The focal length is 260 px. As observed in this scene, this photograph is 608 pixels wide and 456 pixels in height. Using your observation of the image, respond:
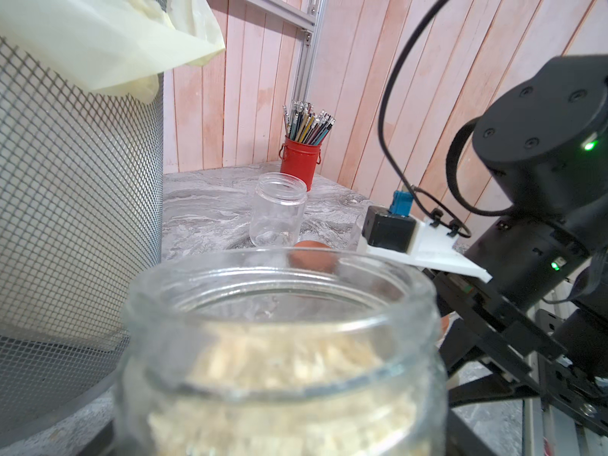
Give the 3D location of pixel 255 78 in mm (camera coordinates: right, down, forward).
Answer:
(-135, -385, 702)

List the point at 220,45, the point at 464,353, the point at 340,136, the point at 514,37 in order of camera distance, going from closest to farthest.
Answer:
the point at 220,45
the point at 464,353
the point at 514,37
the point at 340,136

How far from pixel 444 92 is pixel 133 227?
0.723m

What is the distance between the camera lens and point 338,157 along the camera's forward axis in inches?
32.43

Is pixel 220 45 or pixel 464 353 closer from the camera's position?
pixel 220 45

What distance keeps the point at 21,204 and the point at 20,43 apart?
56 mm

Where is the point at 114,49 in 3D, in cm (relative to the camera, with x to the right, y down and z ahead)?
(-7.6, -6.7, 9.8)

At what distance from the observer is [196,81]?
22.93 inches

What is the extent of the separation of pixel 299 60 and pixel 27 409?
0.888 meters

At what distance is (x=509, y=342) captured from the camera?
6.79 inches

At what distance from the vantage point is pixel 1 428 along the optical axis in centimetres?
14.8

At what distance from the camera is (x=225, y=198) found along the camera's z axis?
1.704ft

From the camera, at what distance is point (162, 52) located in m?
0.114

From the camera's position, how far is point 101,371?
0.184m

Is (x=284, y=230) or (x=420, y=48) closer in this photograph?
(x=284, y=230)

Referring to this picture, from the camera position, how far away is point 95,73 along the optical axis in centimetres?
9.7

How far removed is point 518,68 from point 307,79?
511mm
